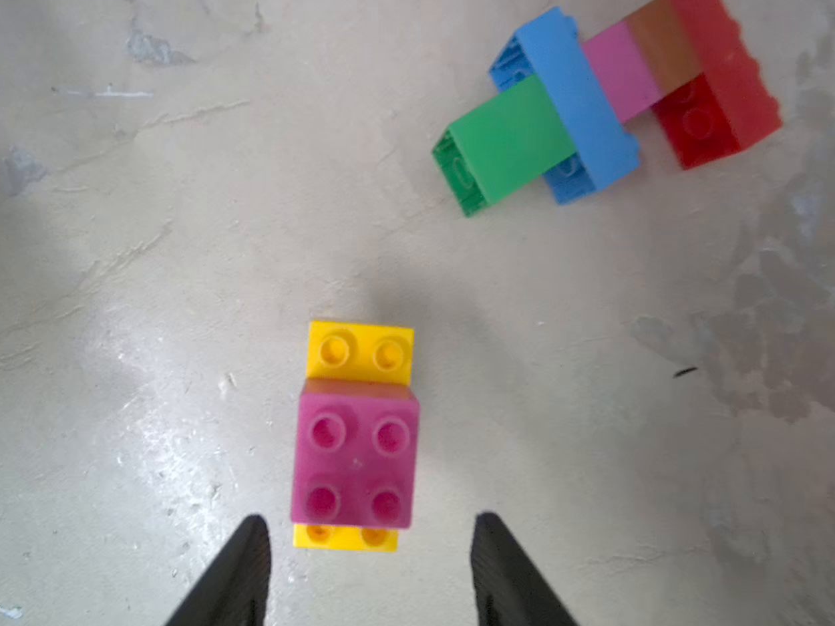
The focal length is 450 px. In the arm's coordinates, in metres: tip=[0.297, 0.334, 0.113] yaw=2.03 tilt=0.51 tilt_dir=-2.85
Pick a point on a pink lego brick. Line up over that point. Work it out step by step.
Pink lego brick: at (358, 420)
Spot straight below the gripper: (363, 487)
Gap right in the image ≈ -0.001 m
Gap up in the image ≈ 0.017 m
Image right, in the arm's axes = (cos(yaw), sin(yaw)) = (cos(2.03), sin(2.03)) = (-0.443, 0.896)
Image up, in the arm's axes = (-sin(yaw), cos(yaw)) = (-0.896, -0.443)
Move = gap right * image right + gap up * image up = -0.001 * (-0.443, 0.896) + 0.017 * (-0.896, -0.443) = (-0.015, -0.008) m
Target = tip + move = (0.297, 0.334) + (-0.015, -0.008) = (0.282, 0.326) m
Distance to move = sqrt((-0.015)^2 + (-0.008)^2) = 0.017 m
Lined up before the move (within 0.02 m)? 0.017 < 0.02, so yes
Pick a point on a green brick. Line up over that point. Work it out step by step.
Green brick: at (509, 139)
Spot straight below the gripper: (363, 487)
Gap right in the image ≈ 0.056 m
Gap up in the image ≈ 0.106 m
Image right, in the arm's axes = (cos(yaw), sin(yaw)) = (cos(2.03), sin(2.03)) = (-0.443, 0.896)
Image up, in the arm's axes = (-sin(yaw), cos(yaw)) = (-0.896, -0.443)
Move = gap right * image right + gap up * image up = 0.056 * (-0.443, 0.896) + 0.106 * (-0.896, -0.443) = (-0.120, 0.003) m
Target = tip + move = (0.297, 0.334) + (-0.120, 0.003) = (0.177, 0.337) m
Distance to move = sqrt((-0.120)^2 + 0.003^2) = 0.120 m
Lined up before the move (within 0.02 m)? 0.120 >= 0.02, so no
